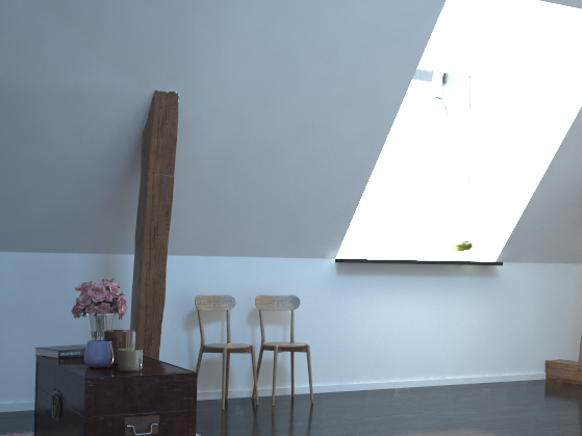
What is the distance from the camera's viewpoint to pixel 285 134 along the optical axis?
5.75 metres

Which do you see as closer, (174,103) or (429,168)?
(174,103)

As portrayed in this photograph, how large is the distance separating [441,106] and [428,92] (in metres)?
0.29

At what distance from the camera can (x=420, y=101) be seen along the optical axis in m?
12.8

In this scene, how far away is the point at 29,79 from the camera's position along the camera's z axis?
4981 millimetres

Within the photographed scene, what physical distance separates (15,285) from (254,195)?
1.55 meters

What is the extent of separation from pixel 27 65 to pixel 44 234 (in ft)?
3.81

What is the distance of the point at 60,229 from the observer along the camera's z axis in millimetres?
5671

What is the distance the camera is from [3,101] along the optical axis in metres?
5.02

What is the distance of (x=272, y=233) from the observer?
6252 millimetres

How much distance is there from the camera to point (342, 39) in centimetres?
543

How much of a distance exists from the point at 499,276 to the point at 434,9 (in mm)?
2564

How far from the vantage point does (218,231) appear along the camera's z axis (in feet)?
20.0

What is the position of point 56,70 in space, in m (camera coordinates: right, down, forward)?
(-1.23, -0.78, 5.00)

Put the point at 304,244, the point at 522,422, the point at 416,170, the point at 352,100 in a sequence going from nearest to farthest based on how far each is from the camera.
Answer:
the point at 522,422 → the point at 352,100 → the point at 304,244 → the point at 416,170

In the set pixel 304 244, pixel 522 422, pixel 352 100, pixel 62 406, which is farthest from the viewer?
pixel 304 244

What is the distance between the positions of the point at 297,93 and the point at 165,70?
0.83 metres

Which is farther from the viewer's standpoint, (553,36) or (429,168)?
(429,168)

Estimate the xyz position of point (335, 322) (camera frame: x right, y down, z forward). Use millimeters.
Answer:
(322, 746, 6591)

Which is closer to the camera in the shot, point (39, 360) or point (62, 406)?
point (62, 406)

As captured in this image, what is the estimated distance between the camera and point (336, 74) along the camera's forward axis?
18.3ft

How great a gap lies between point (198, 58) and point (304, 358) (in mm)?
2339

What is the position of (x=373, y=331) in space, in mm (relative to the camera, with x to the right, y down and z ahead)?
(603, 831, 6723)
